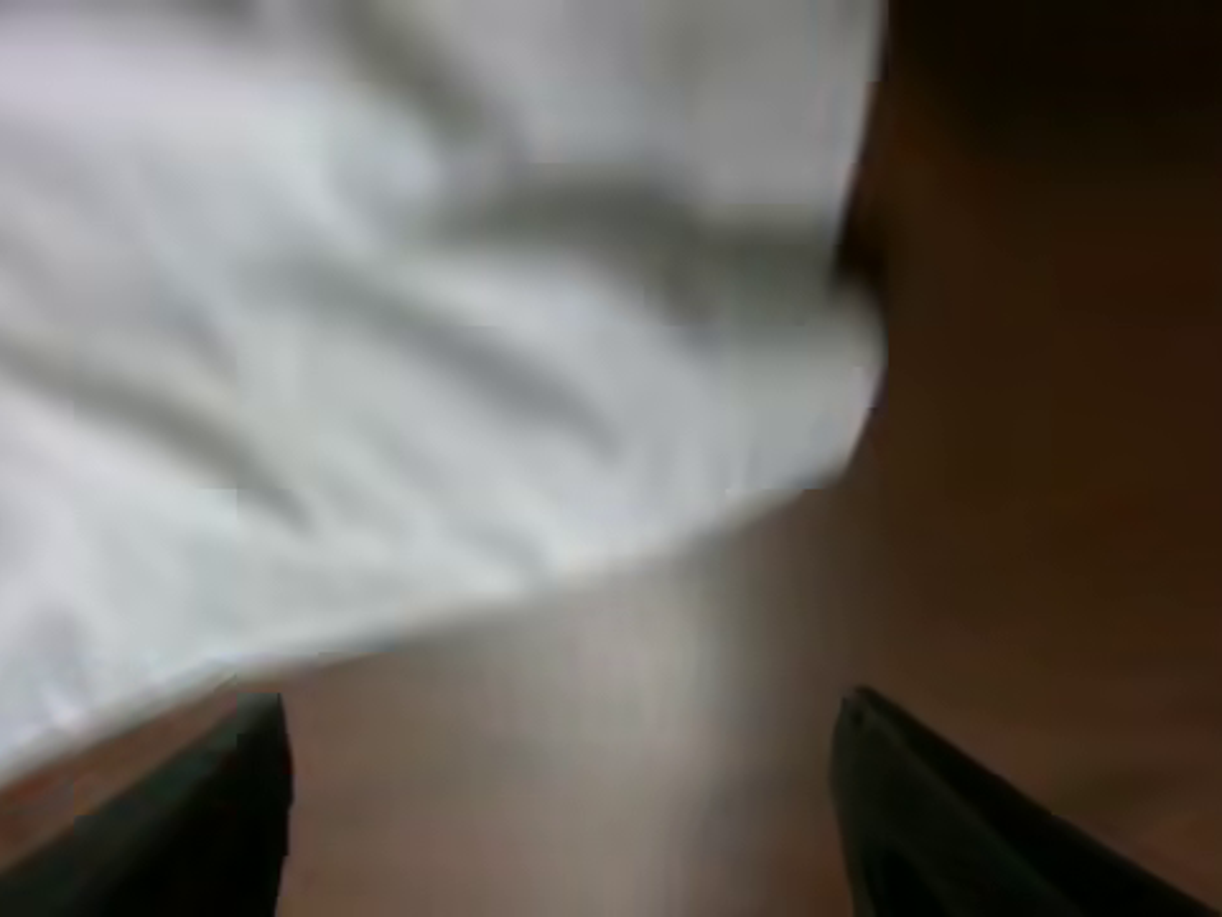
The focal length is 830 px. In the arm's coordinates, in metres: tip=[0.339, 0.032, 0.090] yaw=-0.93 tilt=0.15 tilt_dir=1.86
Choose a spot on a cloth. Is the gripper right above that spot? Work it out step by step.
Cloth: at (258, 332)
Going straight down, the gripper lands at: (621, 446)
Error right in the image ≈ -0.084 m
Error up in the image ≈ 0.023 m
Image right, in the arm's axes = (cos(yaw), sin(yaw)) = (cos(-0.93), sin(-0.93)) = (0.598, -0.802)
Image up, in the arm's axes = (-sin(yaw), cos(yaw)) = (0.802, 0.598)
Move = error right × image right + error up × image up = -0.084 × (0.598, -0.802) + 0.023 × (0.802, 0.598) = (-0.032, 0.081) m
Target = tip + move = (0.339, 0.032) + (-0.032, 0.081) = (0.307, 0.113) m
Length of the move = √((-0.032)² + 0.081²) = 0.087 m
Lined up (within 0.02 m)? 0.087 ≥ 0.02, so no
